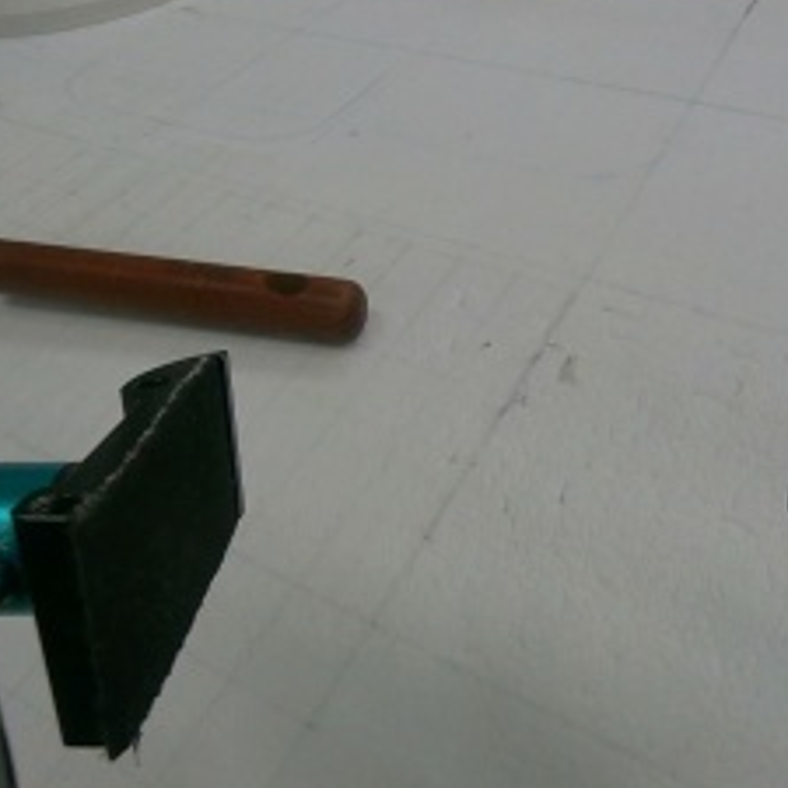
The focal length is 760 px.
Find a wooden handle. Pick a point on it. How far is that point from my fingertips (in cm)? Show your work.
Where the fingertips would meet: pixel (497, 411), depth: about 11.2 cm
Wooden handle: pixel (222, 295), depth: about 22.1 cm
Ahead = object depth - fingertip depth = 22.1 - 11.2 = 10.9 cm
Right of the fingertips: about -7.1 cm
Down from the fingertips: about -2.7 cm
Total distance = sqrt(ahead^2 + right^2 + down^2) = sqrt(10.9^2 + (-7.1)^2 + (-2.7)^2) = 13.3 cm
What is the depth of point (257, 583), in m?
0.17
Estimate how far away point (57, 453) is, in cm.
20.3
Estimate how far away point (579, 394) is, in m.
0.21
